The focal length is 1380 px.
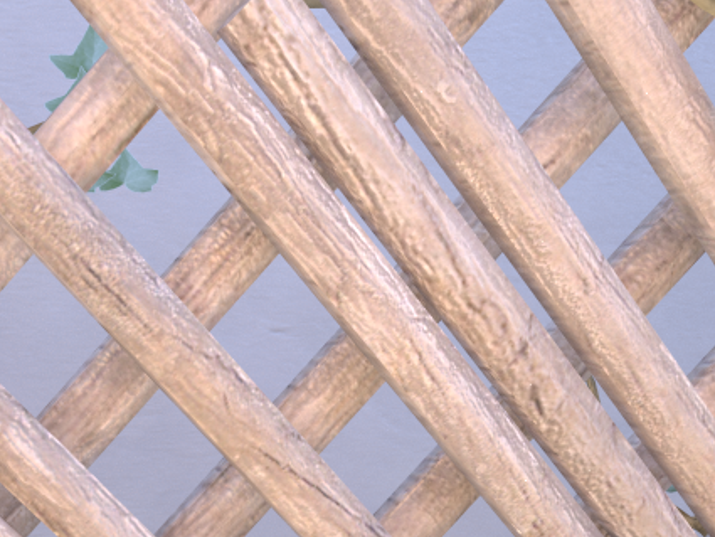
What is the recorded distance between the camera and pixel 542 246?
27.4 inches

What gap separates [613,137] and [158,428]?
76cm

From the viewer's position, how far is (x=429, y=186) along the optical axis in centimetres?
68

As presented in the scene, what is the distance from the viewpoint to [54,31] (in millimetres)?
2083

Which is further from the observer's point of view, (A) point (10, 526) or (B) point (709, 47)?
(B) point (709, 47)

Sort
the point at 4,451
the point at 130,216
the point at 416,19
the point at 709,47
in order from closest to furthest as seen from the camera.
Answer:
the point at 4,451 < the point at 416,19 < the point at 130,216 < the point at 709,47

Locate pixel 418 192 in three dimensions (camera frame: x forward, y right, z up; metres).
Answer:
(0.67, 0.03, 0.03)

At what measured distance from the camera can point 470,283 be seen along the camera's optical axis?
0.68 meters

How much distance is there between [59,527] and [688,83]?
34 cm

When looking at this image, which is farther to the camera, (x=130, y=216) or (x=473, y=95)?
(x=130, y=216)

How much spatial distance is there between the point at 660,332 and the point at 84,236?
5.71ft

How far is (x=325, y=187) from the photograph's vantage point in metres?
0.67

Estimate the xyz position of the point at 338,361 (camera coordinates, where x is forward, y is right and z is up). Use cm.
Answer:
(73, -1, -4)

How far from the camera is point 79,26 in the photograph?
2.09 m

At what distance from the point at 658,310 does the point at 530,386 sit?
63.6 inches

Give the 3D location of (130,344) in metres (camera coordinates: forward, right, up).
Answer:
(0.64, -0.10, -0.03)

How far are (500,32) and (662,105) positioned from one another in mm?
1515

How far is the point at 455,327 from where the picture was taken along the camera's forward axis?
70 cm

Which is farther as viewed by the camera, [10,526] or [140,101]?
[140,101]

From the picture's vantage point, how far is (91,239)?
2.06ft

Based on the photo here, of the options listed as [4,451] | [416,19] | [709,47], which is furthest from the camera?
[709,47]

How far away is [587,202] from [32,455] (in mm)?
1700

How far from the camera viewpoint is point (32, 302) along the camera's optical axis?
207 cm
